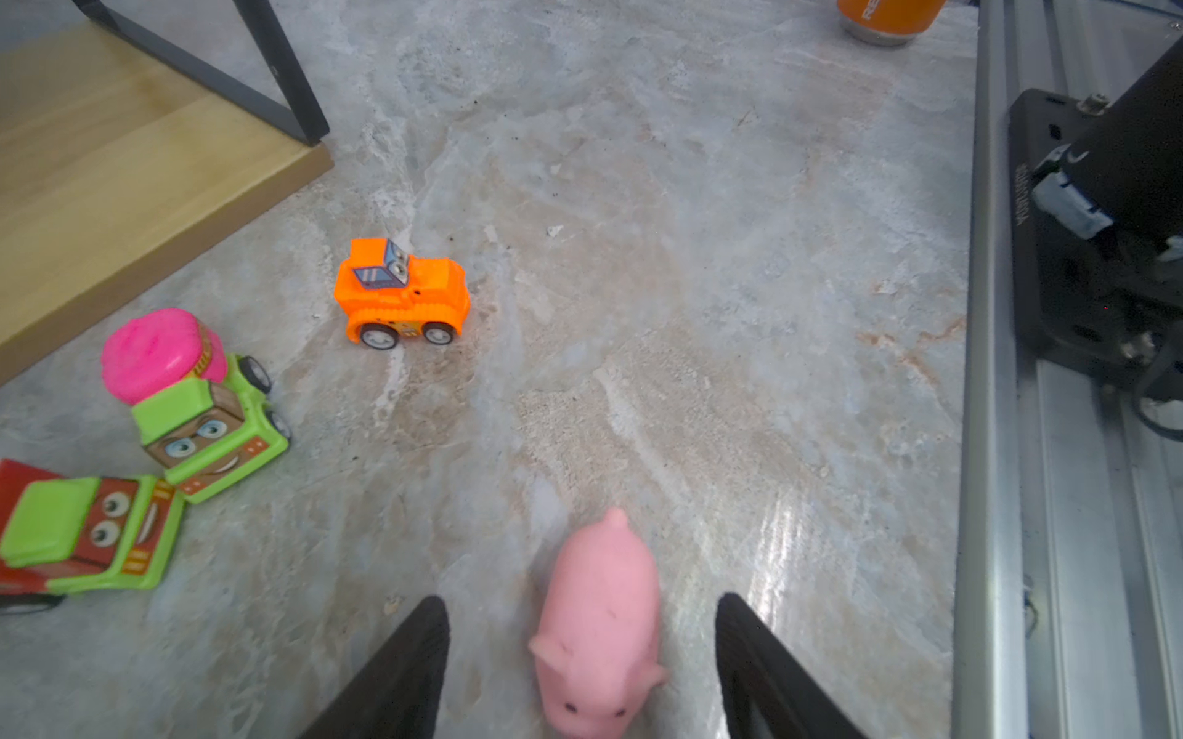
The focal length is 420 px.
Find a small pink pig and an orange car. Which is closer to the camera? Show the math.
Small pink pig: pixel (593, 645), depth ≈ 9.7 cm
Orange car: pixel (400, 294), depth ≈ 14.7 cm
Depths: 9.7 < 14.7
Closer: small pink pig
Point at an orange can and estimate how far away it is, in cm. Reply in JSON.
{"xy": [877, 26], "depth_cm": 28.3}
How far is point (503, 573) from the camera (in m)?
0.127
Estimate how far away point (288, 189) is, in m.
0.199
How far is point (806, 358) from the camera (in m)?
0.169
